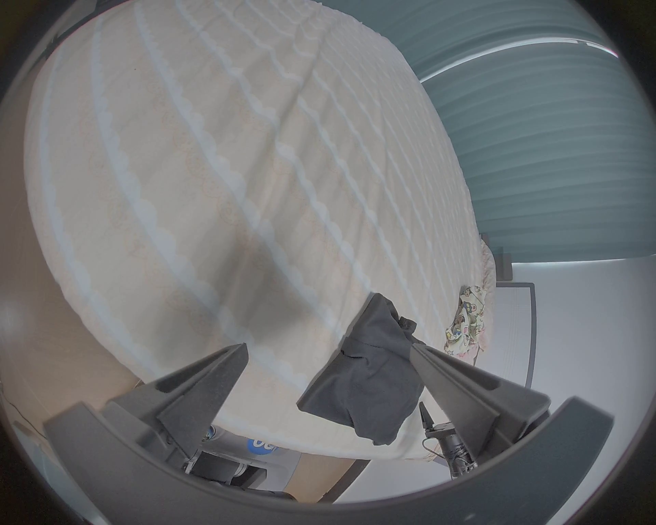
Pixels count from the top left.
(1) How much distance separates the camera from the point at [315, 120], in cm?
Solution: ~19.9 centimeters
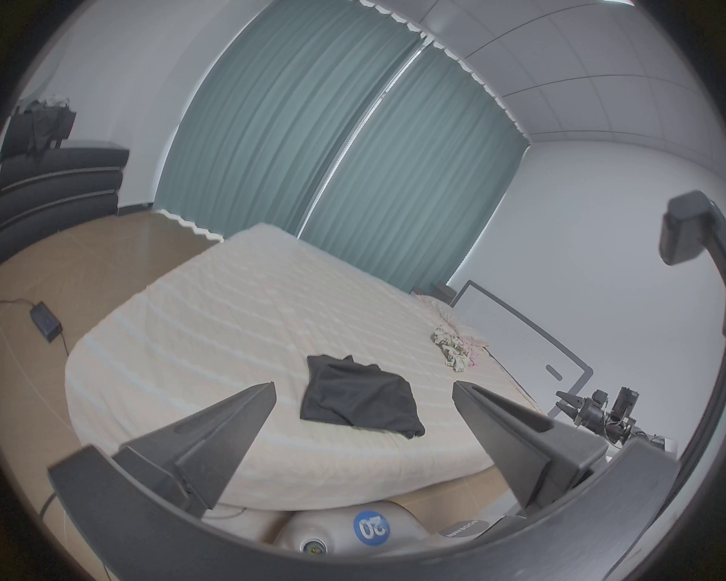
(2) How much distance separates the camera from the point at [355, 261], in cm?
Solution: ~202.6 centimeters
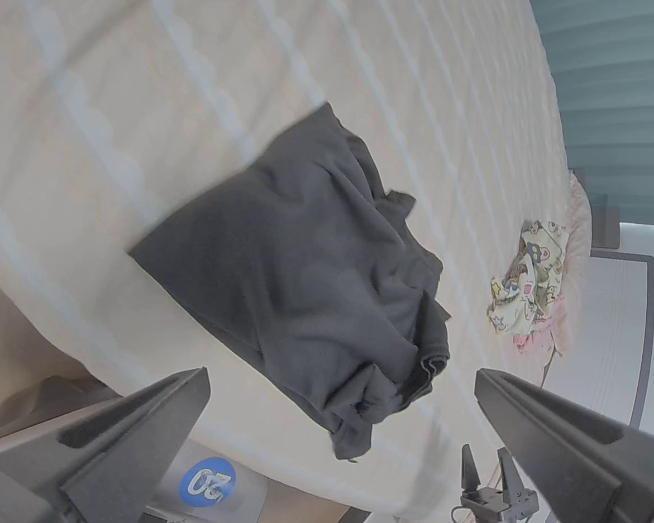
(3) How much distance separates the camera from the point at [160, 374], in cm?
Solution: ~17.2 centimeters
